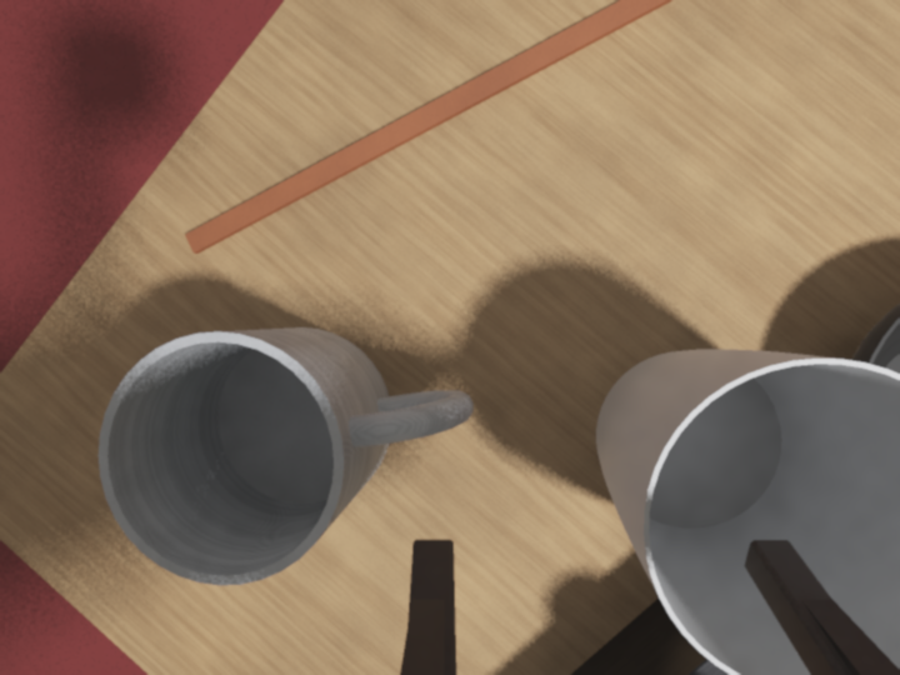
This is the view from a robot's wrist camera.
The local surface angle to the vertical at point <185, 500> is 0°.
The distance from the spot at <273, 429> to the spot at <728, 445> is 18 centimetres.
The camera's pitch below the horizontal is 84°.
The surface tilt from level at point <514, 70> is 0°.
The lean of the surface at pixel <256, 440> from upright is 90°.
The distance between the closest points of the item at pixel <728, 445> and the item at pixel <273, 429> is 5 centimetres.
